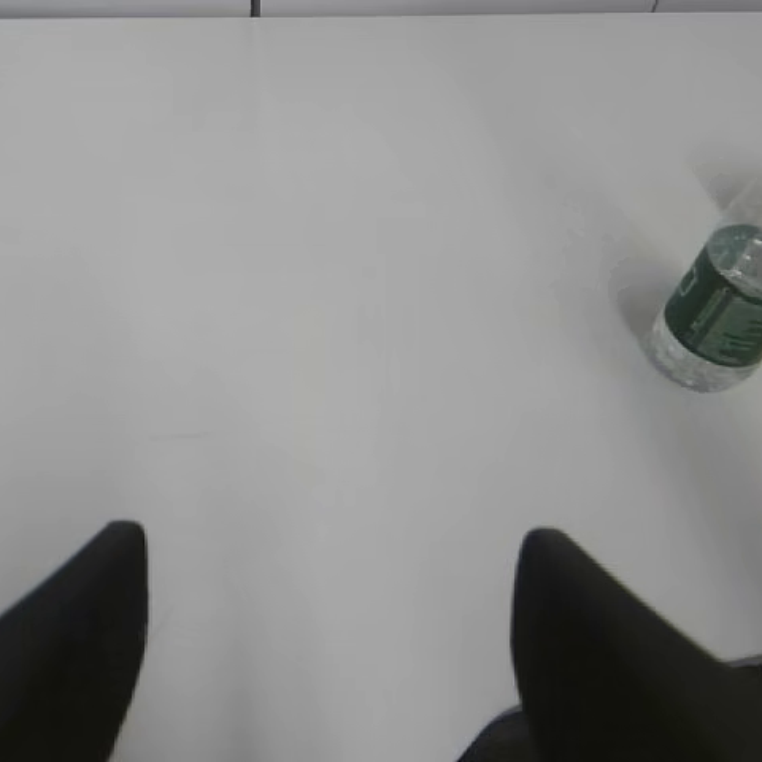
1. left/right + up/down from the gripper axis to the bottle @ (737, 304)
right by 19.7 centimetres, then down by 3.8 centimetres
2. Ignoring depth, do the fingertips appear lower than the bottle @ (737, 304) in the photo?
yes
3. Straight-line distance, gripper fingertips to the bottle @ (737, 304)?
33.8 centimetres
